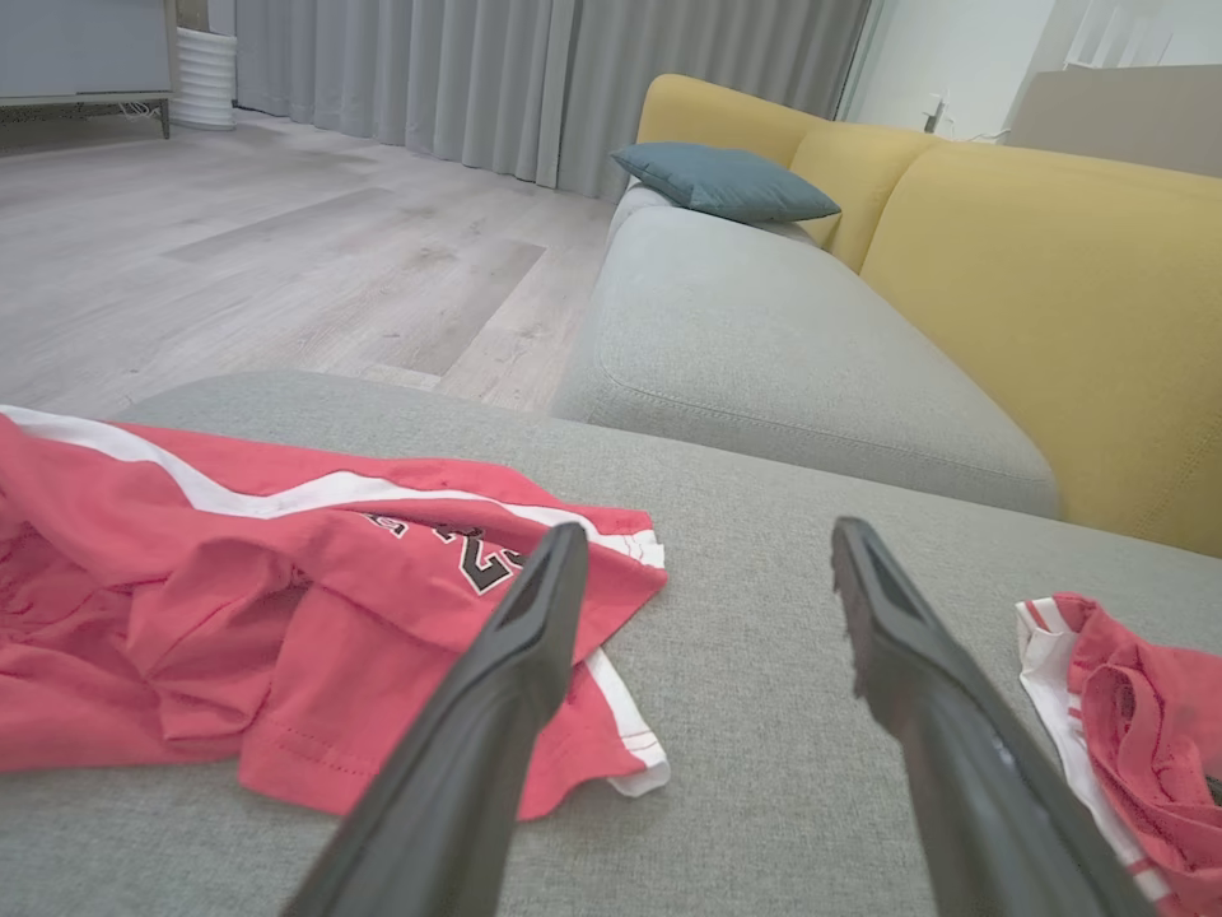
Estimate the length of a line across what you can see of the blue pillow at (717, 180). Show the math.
True size ~ 62.6 cm
Edge pixels: (615, 160), (835, 204)
Size in pixels = sqrt((835 - 615)**2 + (204 - 160)**2) = 224 px
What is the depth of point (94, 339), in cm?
99.9
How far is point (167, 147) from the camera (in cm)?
213.2
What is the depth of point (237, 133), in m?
2.60
